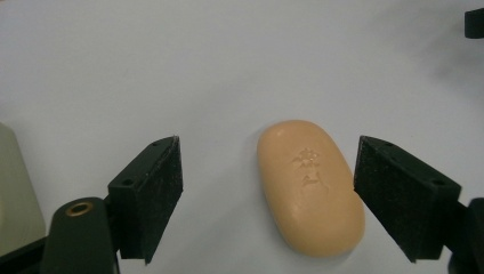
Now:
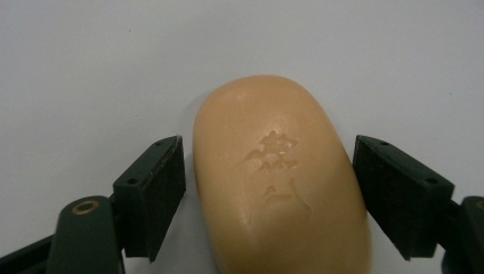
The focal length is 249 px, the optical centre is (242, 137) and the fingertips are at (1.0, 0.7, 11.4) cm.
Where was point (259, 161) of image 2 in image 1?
[299, 163]
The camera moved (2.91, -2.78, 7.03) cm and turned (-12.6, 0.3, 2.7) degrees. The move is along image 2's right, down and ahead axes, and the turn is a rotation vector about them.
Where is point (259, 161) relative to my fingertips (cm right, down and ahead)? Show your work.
Same point in image 1: (299, 163)
Lens distortion: small
Corrected for the turn = (299, 163) rotated by (12.6, -0.3, -2.7) degrees = (298, 105)
Disparity in y = 105 − 161 = -56 px
Pixels from centre = 105 − 137 = -32 px
Depth = (focal length × move down − pixels from centre × move ahead) ÷ disparity = (249 × (-2.78) − (-32) × 7.03) ÷ (-56) = (-692.22 − (-224.96)) ÷ (-56) = -467.26 ÷ (-56) = 8.3 cm
Right of the camera = (x − centre x) × depth ÷ focal length = (259 − 242) × 8.3 ÷ 249 = 0.6 cm
Down from the camera = (y − centre y) × depth ÷ focal length = (161 − 137) × 8.3 ÷ 249 = 0.8 cm
Offset = (right, down, depth) − fingertips = (0.6, 0.8, 8.3) − (1.0, 0.7, 11.4) = (-0.4, 0.1, -3.1) cm
Is that point where the fingertips would close? maybe
